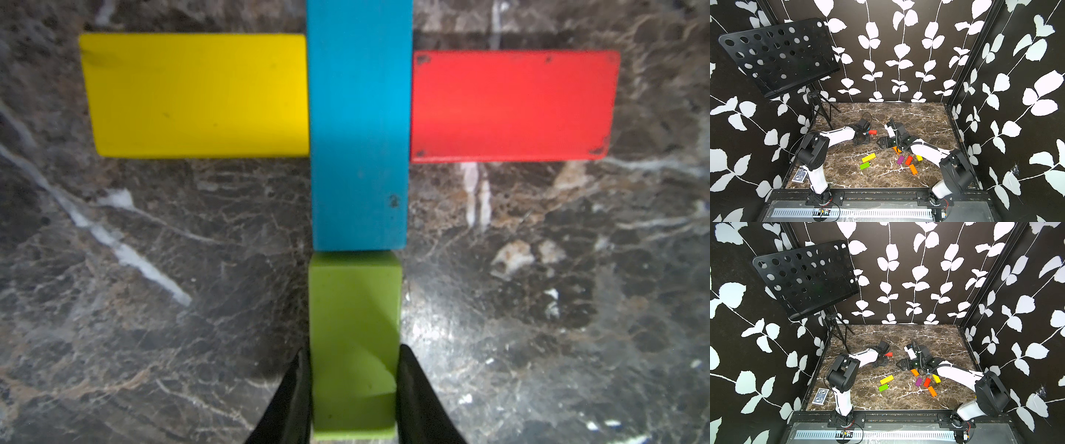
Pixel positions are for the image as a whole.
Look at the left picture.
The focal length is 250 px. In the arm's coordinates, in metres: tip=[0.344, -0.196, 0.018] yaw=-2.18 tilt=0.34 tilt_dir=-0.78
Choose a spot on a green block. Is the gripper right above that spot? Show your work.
Green block: at (355, 293)
Spot straight below the gripper: (349, 356)
Gap right in the image ≈ 0.002 m
Gap up in the image ≈ 0.029 m
Image right, in the arm's axes = (cos(yaw), sin(yaw)) = (cos(-2.18), sin(-2.18)) = (-0.572, -0.820)
Image up, in the arm's axes = (-sin(yaw), cos(yaw)) = (0.820, -0.572)
Move = gap right × image right + gap up × image up = 0.002 × (-0.572, -0.820) + 0.029 × (0.820, -0.572) = (0.023, -0.018) m
Goal = tip + move = (0.344, -0.196) + (0.023, -0.018) = (0.367, -0.214) m
Distance to move = √(0.023² + (-0.018)²) = 0.029 m
Lined up (within 0.02 m)? 0.029 ≥ 0.02, so no
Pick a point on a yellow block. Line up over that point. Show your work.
Yellow block: at (196, 97)
Spot straight below the gripper: (349, 356)
Gap right in the image ≈ -0.042 m
Gap up in the image ≈ 0.085 m
Image right, in the arm's axes = (cos(yaw), sin(yaw)) = (cos(-2.18), sin(-2.18)) = (-0.572, -0.820)
Image up, in the arm's axes = (-sin(yaw), cos(yaw)) = (0.820, -0.572)
Move = gap right × image right + gap up × image up = -0.042 × (-0.572, -0.820) + 0.085 × (0.820, -0.572) = (0.094, -0.014) m
Goal = tip + move = (0.344, -0.196) + (0.094, -0.014) = (0.438, -0.210) m
Distance to move = √(0.094² + (-0.014)²) = 0.095 m
Lined up to begin with (within 0.02 m)? 0.095 ≥ 0.02, so no
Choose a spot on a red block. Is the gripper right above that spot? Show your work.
Red block: at (510, 105)
Spot straight below the gripper: (349, 356)
Gap right in the image ≈ 0.047 m
Gap up in the image ≈ 0.083 m
Image right, in the arm's axes = (cos(yaw), sin(yaw)) = (cos(-2.18), sin(-2.18)) = (-0.572, -0.820)
Image up, in the arm's axes = (-sin(yaw), cos(yaw)) = (0.820, -0.572)
Move = gap right × image right + gap up × image up = 0.047 × (-0.572, -0.820) + 0.083 × (0.820, -0.572) = (0.041, -0.086) m
Goal = tip + move = (0.344, -0.196) + (0.041, -0.086) = (0.385, -0.282) m
Distance to move = √(0.041² + (-0.086)²) = 0.095 m
Lined up (within 0.02 m)? 0.095 ≥ 0.02, so no
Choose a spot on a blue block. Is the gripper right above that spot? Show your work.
Blue block: at (359, 126)
Spot straight below the gripper: (349, 356)
Gap right in the image ≈ 0.002 m
Gap up in the image ≈ 0.077 m
Image right, in the arm's axes = (cos(yaw), sin(yaw)) = (cos(-2.18), sin(-2.18)) = (-0.572, -0.820)
Image up, in the arm's axes = (-sin(yaw), cos(yaw)) = (0.820, -0.572)
Move = gap right × image right + gap up × image up = 0.002 × (-0.572, -0.820) + 0.077 × (0.820, -0.572) = (0.062, -0.046) m
Goal = tip + move = (0.344, -0.196) + (0.062, -0.046) = (0.406, -0.242) m
Distance to move = √(0.062² + (-0.046)²) = 0.077 m
Lined up (within 0.02 m)? 0.077 ≥ 0.02, so no
